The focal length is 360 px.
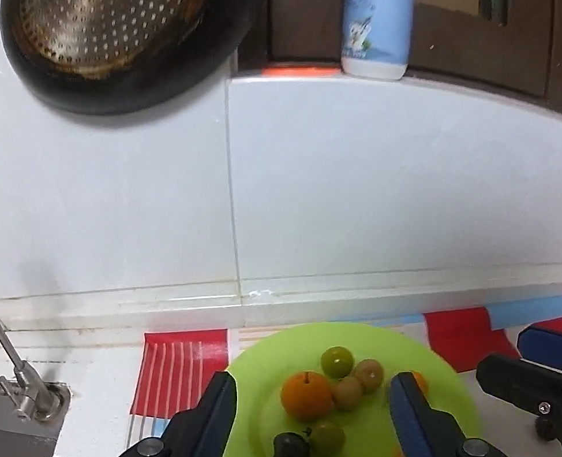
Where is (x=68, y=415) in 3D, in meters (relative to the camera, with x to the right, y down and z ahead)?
(-0.209, 0.165, 0.259)

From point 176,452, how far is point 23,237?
1.101 feet

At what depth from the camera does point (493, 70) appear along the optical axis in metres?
0.327

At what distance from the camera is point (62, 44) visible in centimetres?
19.5

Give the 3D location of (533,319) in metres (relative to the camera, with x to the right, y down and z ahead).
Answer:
(0.312, 0.101, 0.348)

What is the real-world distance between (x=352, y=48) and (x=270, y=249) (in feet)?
0.649

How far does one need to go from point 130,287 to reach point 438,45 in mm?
407

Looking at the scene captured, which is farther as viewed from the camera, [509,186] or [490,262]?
[490,262]

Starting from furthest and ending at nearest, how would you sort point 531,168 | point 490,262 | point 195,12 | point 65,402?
1. point 490,262
2. point 531,168
3. point 65,402
4. point 195,12

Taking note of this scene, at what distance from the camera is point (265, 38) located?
308mm

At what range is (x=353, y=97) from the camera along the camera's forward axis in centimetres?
27.4

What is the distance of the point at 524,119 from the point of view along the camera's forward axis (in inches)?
11.14

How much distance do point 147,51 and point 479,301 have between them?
1.335ft

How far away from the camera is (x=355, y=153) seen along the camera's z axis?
0.296 metres

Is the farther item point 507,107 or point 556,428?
point 507,107

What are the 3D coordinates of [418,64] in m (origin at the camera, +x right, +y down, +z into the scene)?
(0.138, -0.178, 0.326)

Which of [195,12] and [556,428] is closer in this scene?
[556,428]

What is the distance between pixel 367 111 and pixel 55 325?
384 mm

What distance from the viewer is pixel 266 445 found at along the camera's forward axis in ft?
0.765

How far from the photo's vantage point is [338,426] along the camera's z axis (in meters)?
0.231

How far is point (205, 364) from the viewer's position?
12.05 inches

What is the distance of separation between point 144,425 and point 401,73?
1.225ft

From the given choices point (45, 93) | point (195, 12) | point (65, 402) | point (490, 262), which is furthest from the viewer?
point (490, 262)
